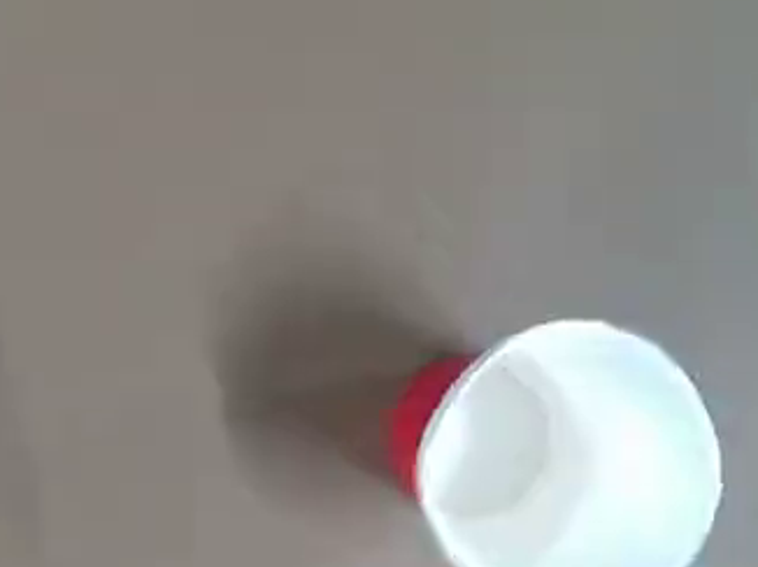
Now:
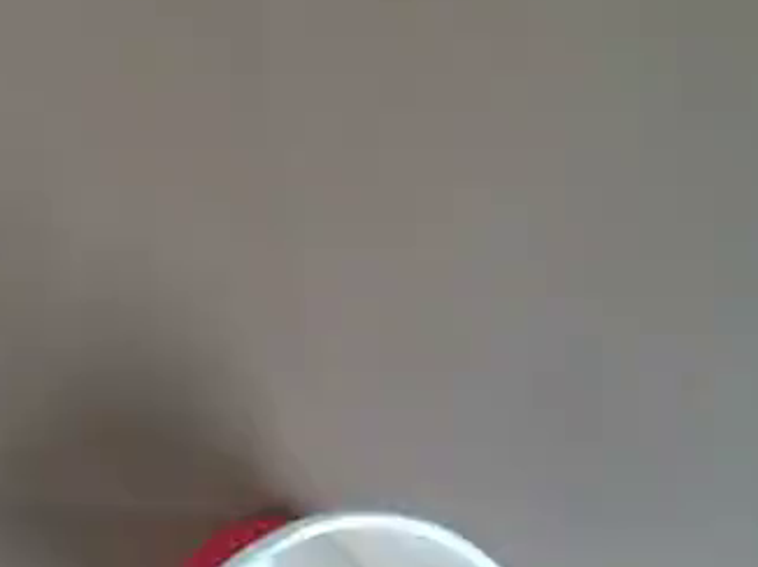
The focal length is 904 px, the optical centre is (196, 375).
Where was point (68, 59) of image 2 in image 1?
[193, 74]
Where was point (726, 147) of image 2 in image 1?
[718, 0]
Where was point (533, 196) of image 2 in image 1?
[571, 82]
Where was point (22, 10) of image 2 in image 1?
[149, 46]
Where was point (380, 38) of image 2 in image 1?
out of view
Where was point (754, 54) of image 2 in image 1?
out of view
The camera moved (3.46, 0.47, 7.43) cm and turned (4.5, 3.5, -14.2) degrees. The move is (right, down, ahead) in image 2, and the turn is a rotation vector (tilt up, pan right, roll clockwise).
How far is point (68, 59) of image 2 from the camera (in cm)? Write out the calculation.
Match in image 1: (193, 74)
Lens distortion: small
With the camera's turn undone = (193, 74) rotated by (-4.5, -3.5, 14.2) degrees = (203, 152)
Parallax in x = 203 - 68 = 135 px
Pixels from centre = 203 - 196 = 7 px
Depth = (focal length · move right - pixels from centre · move ahead) / parallax = (904 · 3.46 - 7 · 7.43) / 135 = (3127.84 - 52.01) / 135 = 3075.83 / 135 = 22.8 cm
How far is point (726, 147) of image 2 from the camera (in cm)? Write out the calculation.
Match in image 1: (718, 0)
Lens distortion: small
With the camera's turn undone = (718, 0) rotated by (-4.5, -3.5, 14.2) degrees = (699, 215)
Parallax in y = 215 - 147 = 68 px
Pixels from centre = 215 - 375 = -160 px
Depth = (focal length · move down - pixels from centre · move ahead) / parallax = (904 · 0.47 - (-160) · 7.43) / 68 = (424.88 - (-1188.8)) / 68 = 1613.68 / 68 = 23.7 cm
